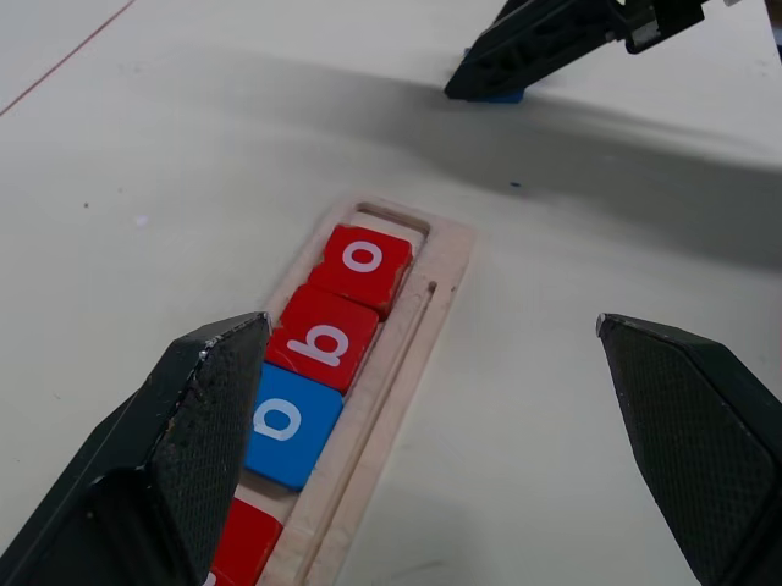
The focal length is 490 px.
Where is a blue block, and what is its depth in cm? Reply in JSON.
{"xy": [297, 412], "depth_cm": 14.8}
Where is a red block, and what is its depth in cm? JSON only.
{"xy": [364, 261], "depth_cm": 17.9}
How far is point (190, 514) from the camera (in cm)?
6.6
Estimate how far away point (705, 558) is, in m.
0.07
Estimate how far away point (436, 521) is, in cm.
13.8
